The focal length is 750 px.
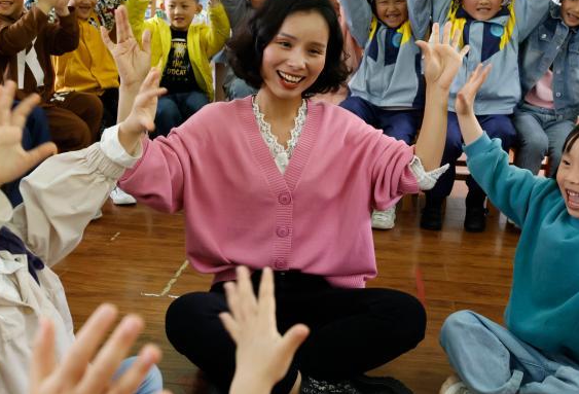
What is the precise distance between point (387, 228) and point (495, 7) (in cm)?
112

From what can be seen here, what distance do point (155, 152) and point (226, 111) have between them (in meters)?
0.24

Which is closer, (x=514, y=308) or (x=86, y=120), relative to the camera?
(x=514, y=308)

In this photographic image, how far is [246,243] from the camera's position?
5.91ft

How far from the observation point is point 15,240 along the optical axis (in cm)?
133

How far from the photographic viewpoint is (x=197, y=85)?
13.2 ft

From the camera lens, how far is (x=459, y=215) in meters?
3.56

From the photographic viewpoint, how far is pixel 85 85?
3952 millimetres

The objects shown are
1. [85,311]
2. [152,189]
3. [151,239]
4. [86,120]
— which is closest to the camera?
[152,189]

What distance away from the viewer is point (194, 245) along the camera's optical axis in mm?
1810

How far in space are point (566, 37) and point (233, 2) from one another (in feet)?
5.23

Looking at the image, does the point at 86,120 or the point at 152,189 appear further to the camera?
the point at 86,120

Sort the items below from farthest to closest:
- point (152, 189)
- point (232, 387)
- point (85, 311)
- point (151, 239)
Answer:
1. point (151, 239)
2. point (85, 311)
3. point (152, 189)
4. point (232, 387)

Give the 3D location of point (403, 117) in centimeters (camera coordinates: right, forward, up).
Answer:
(54, 350, 37)

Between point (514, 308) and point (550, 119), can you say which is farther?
point (550, 119)

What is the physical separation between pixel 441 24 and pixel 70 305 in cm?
210

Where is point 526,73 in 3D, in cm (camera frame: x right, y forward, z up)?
(110, 347, 57)

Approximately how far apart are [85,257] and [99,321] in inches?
89.1

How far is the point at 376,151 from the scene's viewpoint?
1820mm

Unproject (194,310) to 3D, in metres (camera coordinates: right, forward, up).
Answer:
(-0.21, 1.70, -0.26)

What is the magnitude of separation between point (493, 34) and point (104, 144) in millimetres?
2414

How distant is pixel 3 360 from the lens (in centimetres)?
126

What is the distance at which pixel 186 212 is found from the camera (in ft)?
5.89
